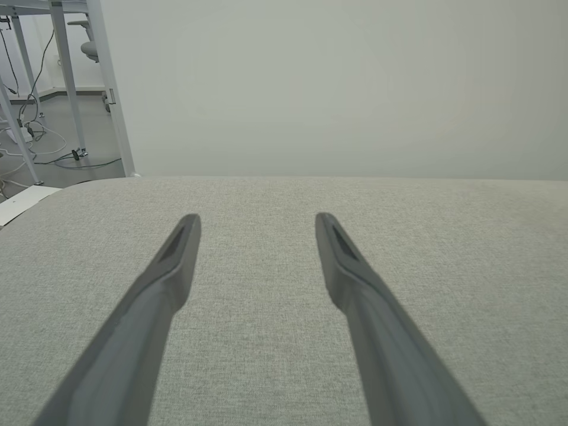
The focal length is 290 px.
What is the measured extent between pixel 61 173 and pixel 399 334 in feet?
5.51

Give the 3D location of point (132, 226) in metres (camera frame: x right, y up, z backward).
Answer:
(-0.185, -0.016, -0.333)

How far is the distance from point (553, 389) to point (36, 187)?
1147mm

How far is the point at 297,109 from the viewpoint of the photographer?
649mm

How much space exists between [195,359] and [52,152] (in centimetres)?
183.9

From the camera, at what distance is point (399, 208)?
40.1 cm

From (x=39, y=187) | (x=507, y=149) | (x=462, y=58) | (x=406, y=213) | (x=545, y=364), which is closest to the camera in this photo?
(x=545, y=364)

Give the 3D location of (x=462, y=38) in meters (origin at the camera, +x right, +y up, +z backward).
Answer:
(0.350, 0.342, -0.584)

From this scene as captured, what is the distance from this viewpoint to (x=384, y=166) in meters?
0.73

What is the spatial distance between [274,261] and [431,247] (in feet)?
0.56

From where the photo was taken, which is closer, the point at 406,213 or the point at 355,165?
the point at 406,213

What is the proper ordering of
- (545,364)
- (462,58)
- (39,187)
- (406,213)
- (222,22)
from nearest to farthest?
(545,364) < (406,213) < (222,22) < (462,58) < (39,187)

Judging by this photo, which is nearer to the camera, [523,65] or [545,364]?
[545,364]

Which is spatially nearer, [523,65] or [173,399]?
[173,399]

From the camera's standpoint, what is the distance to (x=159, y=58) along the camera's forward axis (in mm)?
577

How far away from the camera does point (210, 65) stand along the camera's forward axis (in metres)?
0.59

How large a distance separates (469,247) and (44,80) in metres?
3.15

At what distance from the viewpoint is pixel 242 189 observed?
43.2cm

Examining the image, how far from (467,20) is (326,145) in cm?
35.0

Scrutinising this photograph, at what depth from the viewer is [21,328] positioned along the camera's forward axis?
0.704 feet

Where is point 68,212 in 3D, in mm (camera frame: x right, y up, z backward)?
(-298, 0, -362)

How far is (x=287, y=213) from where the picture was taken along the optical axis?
1.221 feet

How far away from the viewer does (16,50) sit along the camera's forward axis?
6.006ft
